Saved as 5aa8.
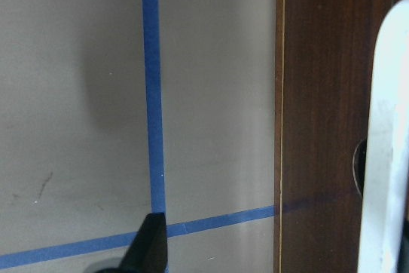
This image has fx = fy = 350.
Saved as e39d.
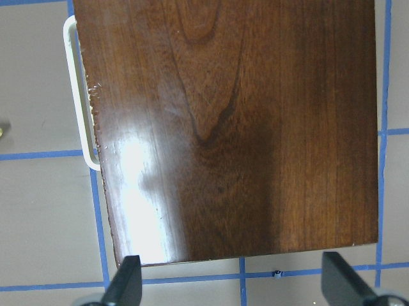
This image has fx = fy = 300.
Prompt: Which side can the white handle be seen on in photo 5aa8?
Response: right

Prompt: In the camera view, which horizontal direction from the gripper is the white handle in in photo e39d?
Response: left

